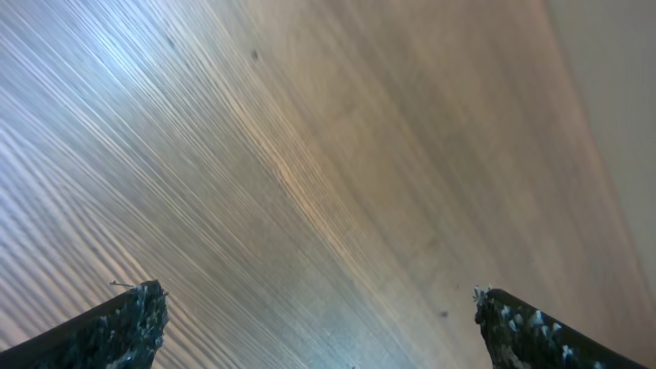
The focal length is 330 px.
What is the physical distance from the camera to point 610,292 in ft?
1.630

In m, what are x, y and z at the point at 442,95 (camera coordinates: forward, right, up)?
(0.344, 0.118, 0.093)

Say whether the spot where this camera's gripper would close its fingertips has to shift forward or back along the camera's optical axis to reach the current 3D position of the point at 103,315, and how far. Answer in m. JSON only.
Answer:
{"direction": "back", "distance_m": 0.025}

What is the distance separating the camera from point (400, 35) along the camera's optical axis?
319 mm

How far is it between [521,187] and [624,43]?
18.5 cm

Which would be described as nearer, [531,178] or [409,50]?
[409,50]

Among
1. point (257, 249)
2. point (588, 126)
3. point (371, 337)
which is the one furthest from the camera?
point (588, 126)

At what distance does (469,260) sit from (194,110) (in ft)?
1.065

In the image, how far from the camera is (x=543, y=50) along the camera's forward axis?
0.400 m

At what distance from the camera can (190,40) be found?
0.812 ft

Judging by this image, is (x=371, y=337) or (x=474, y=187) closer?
(x=371, y=337)

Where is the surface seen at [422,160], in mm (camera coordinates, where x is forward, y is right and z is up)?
(341, 96, 26)

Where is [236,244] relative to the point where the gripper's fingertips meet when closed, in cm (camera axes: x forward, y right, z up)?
(17.7, -7.5, -1.5)

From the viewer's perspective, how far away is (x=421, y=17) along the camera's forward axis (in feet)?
1.074

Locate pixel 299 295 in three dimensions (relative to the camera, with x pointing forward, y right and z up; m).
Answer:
(0.298, -0.026, -0.099)

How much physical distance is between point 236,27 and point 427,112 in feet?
0.647

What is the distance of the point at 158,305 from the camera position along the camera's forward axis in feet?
0.301

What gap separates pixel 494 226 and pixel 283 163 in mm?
265

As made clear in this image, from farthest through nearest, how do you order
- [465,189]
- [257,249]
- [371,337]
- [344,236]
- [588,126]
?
[588,126]
[465,189]
[371,337]
[344,236]
[257,249]

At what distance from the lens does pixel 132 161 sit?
9.39 inches

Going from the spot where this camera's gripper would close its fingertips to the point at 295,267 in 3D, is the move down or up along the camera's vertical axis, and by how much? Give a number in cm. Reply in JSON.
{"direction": "down", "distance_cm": 3.8}

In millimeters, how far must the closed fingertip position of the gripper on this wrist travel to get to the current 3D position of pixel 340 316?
239

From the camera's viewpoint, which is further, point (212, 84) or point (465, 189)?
point (465, 189)

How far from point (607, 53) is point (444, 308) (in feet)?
1.130

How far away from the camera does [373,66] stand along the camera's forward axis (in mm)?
310

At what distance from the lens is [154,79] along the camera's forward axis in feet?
0.787

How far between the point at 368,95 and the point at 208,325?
242 mm
